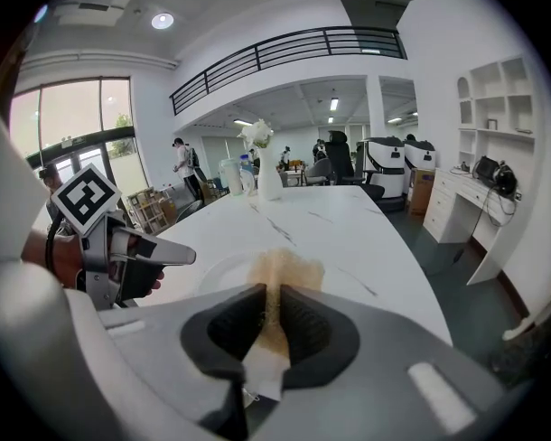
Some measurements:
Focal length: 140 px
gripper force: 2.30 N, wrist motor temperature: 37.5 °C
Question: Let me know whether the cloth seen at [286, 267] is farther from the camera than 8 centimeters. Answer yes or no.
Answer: Yes.

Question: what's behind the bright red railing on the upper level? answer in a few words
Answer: the railing is black, not red

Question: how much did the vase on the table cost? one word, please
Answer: unknown

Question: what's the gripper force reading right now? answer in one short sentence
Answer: the gripper force reads 2.30 N.

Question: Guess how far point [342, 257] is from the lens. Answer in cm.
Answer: Around 22.5 centimeters.

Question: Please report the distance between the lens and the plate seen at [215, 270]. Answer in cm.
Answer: Around 22.2 centimeters.

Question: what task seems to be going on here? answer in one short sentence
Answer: it looks like someone is using hand-held grippers to handle a soft tan item at a white table, maybe to wipe something.

